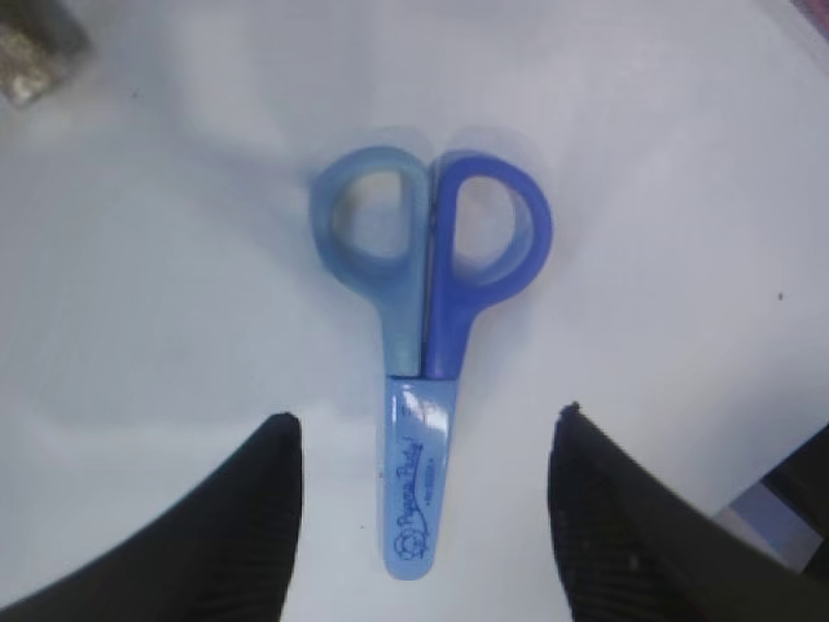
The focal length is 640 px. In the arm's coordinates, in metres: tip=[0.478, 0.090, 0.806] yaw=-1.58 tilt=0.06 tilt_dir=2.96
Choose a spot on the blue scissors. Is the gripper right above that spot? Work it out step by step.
Blue scissors: pixel (428, 301)
Going straight down, the gripper lands at: (427, 367)
Gap right in the image ~ 0.000 m
Gap up in the image ~ 0.016 m
Image right, in the arm's axes = (cos(yaw), sin(yaw)) = (cos(-1.58), sin(-1.58)) = (-0.009, -1.000)
Image up, in the arm's axes = (-sin(yaw), cos(yaw)) = (1.000, -0.009)
Move = gap right * image right + gap up * image up = 0.000 * (-0.009, -1.000) + 0.016 * (1.000, -0.009) = (0.016, 0.000) m
Target = tip + move = (0.478, 0.090) + (0.016, 0.000) = (0.494, 0.090) m
Distance to move = sqrt(0.016**2 + 0.000**2) = 0.016 m
Lined up (within 0.02 m)? 0.016 < 0.02, so yes
